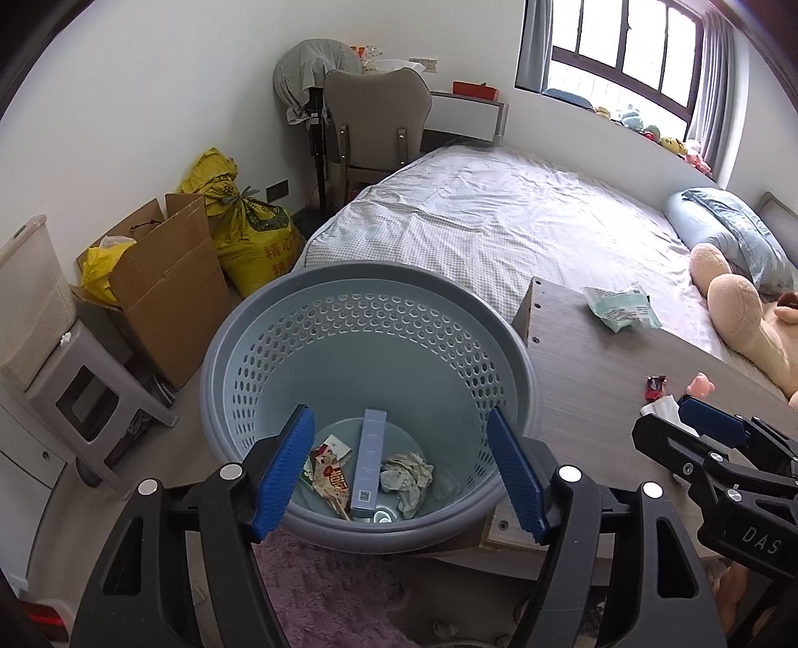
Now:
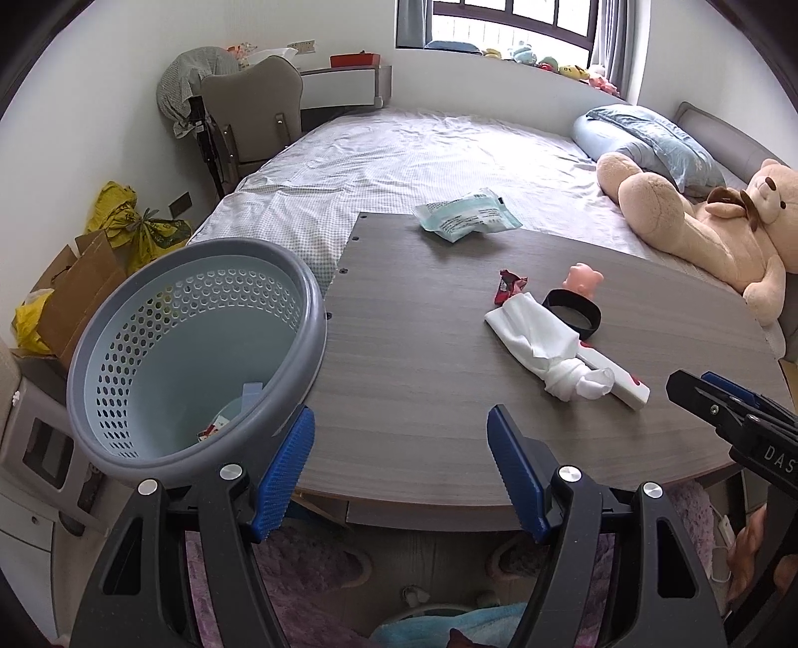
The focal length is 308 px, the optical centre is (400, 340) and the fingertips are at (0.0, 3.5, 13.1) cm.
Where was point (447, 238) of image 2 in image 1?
[611, 327]
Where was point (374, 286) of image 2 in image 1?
[560, 362]
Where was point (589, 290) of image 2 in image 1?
[705, 399]
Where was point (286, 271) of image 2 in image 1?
[486, 324]
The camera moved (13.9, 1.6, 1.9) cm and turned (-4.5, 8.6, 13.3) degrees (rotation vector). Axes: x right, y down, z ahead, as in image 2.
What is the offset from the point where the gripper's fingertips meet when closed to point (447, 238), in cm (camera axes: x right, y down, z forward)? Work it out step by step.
Same point in image 1: (611, 327)
Lens distortion: too large to triangulate
Estimated depth ~ 30.9 cm
Right of the camera ~ 5.0 cm
Down from the camera ~ -10.8 cm
Offset = (right, down, depth) - fingertips = (5.0, -10.8, 30.9) - (0.0, 3.5, 13.1) = (5.0, -14.3, 17.8) cm
Would closing now pinch that exact spot? no
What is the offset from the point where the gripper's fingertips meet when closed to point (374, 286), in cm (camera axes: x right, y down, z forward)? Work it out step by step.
Same point in image 1: (560, 362)
Lens distortion: too large to triangulate
Estimated depth ~ 27.1 cm
Right of the camera = (x - centre x) * depth / focal length = (374 - 400) * 27.1 / 308 = -2.3 cm
Down from the camera = (y - centre y) * depth / focal length = (286 - 340) * 27.1 / 308 = -4.8 cm
Offset = (right, down, depth) - fingertips = (-2.3, -4.8, 27.1) - (0.0, 3.5, 13.1) = (-2.3, -8.3, 14.0) cm
Would closing now pinch that exact spot? no
